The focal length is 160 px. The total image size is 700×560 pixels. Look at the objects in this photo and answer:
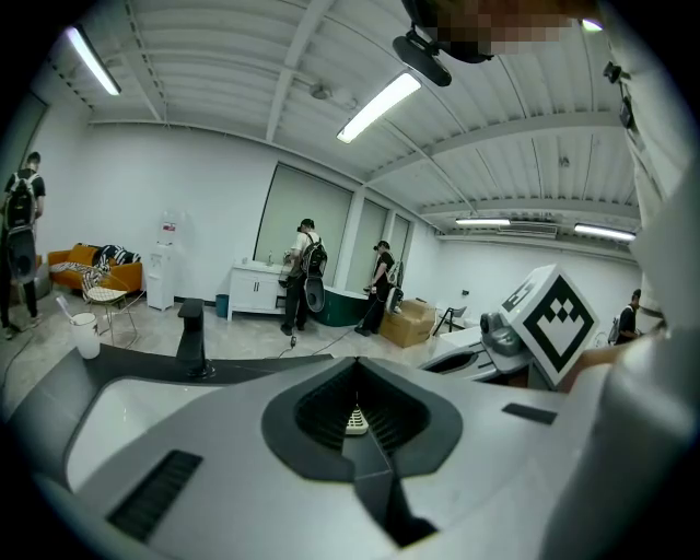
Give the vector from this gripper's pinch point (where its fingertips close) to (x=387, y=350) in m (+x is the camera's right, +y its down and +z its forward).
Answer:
(0.478, 0.976, 2.086)

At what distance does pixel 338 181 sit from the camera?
2875 millimetres

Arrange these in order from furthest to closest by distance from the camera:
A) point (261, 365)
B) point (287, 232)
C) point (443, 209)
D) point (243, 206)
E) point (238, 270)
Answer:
1. point (443, 209)
2. point (287, 232)
3. point (243, 206)
4. point (238, 270)
5. point (261, 365)

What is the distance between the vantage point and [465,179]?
7.188 feet

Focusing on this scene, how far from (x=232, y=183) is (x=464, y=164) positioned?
136.70 inches

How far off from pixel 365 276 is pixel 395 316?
1372 millimetres

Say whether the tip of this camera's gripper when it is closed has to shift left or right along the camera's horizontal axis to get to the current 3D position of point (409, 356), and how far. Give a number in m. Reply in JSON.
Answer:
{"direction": "right", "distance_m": 0.787}

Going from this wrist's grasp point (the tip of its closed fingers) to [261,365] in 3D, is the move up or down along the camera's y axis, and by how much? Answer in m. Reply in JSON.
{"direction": "down", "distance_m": 0.192}

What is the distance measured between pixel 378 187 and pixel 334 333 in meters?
2.836

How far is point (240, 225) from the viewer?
219.5 cm

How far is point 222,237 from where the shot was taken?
208.0 centimetres

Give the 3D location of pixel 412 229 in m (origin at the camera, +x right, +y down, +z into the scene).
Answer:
(1.526, -1.246, 4.006)

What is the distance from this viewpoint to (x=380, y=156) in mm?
2279

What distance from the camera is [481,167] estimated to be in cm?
177.0

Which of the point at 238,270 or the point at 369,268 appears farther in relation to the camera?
the point at 369,268

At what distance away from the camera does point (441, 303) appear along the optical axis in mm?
4475

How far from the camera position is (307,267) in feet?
6.348

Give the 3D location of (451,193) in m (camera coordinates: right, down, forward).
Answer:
(1.885, -1.635, 2.712)

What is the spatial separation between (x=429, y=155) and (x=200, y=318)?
8.501 ft

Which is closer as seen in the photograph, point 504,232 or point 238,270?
point 238,270

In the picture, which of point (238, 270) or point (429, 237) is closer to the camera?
point (238, 270)

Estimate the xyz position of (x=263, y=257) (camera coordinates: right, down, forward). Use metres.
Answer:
(-1.484, -0.333, 2.517)

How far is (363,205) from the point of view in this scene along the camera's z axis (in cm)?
332.6

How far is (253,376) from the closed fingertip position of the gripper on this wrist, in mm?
402

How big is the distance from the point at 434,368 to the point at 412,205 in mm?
4064

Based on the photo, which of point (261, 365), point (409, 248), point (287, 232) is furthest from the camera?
point (409, 248)

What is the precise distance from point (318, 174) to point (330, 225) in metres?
0.975
